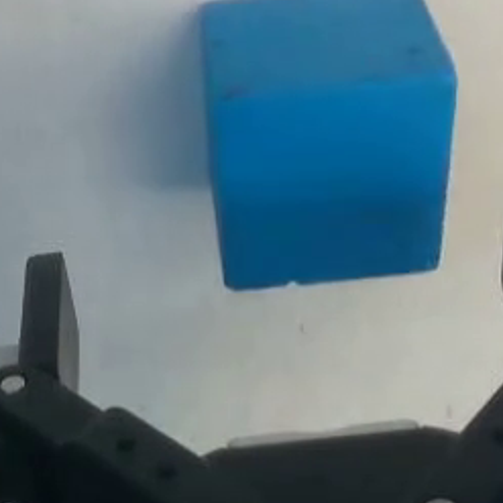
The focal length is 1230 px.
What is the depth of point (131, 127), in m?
0.313
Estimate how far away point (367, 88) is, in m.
0.256
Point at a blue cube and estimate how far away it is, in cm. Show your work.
Pixel: (328, 82)
Edge pixels: (209, 146), (453, 121)
Apparent size = sqrt((453 - 209)**2 + (146 - 121)**2) = 245 px
True size ~ 5.1 cm
Distance = focal length * true size / apparent size = 1230 * 5.1 / 245 = 25.6 cm
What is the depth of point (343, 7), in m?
0.282
